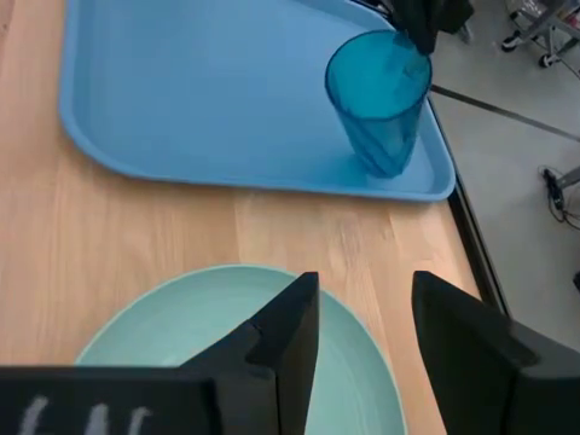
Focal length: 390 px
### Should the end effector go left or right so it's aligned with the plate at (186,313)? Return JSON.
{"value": "left"}

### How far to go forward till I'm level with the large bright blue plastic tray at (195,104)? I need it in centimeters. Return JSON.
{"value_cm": 30.2}

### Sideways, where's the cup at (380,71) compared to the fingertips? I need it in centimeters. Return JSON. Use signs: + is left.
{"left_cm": -4.0}

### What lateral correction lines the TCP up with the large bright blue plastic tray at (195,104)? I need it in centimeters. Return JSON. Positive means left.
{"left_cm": 14.0}

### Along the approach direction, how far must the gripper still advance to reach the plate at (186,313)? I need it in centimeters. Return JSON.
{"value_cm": 14.5}

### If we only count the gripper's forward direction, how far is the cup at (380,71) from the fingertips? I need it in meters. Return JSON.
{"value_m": 0.300}

